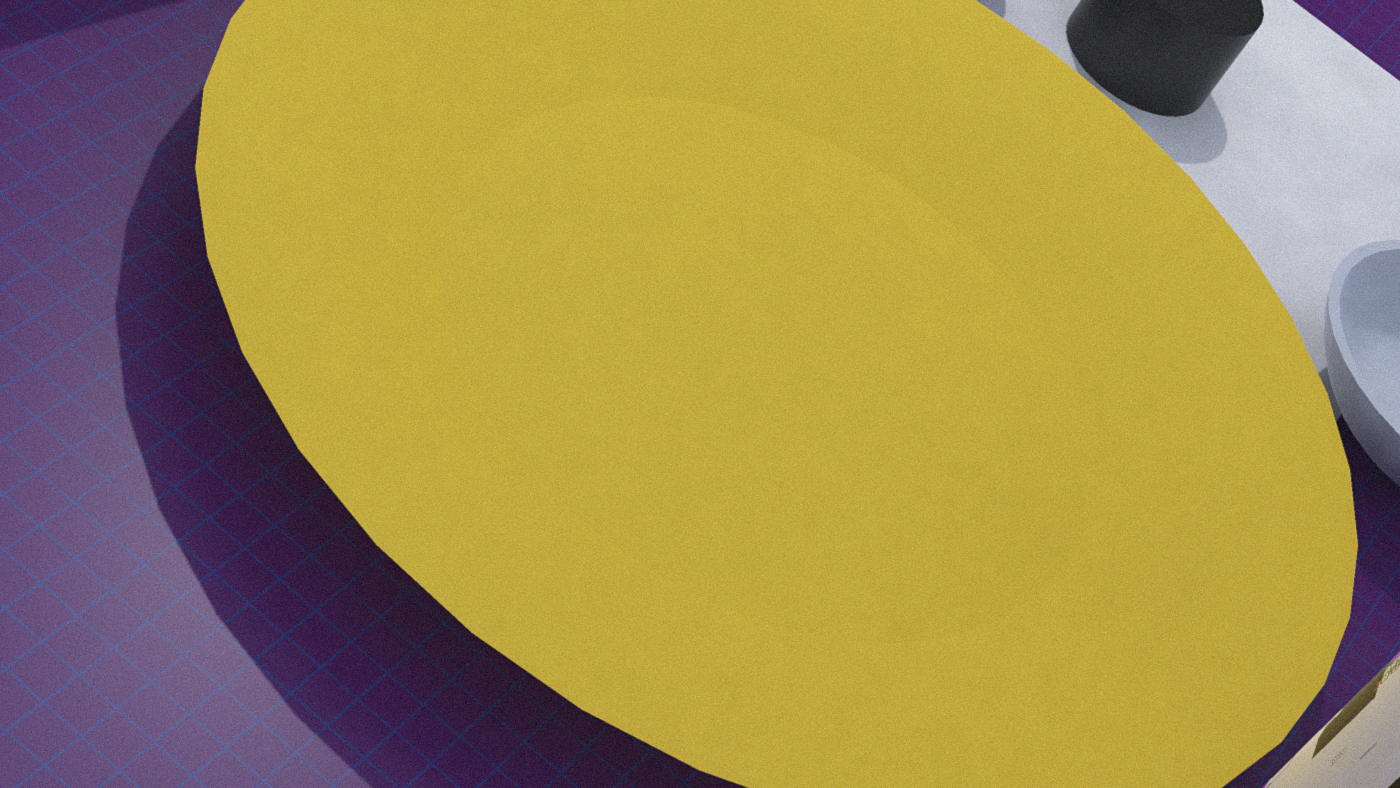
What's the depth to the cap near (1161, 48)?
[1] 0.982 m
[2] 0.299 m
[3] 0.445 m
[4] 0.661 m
4

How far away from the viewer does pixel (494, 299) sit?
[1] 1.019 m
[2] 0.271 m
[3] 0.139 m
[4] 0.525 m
4

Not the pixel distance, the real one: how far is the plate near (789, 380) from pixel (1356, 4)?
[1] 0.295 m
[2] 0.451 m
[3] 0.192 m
1

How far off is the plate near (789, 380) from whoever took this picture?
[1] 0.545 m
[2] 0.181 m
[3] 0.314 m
1

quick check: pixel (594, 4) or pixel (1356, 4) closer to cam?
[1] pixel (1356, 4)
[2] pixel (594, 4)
2

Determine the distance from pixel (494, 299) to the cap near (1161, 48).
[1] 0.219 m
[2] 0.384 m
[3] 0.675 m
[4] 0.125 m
1

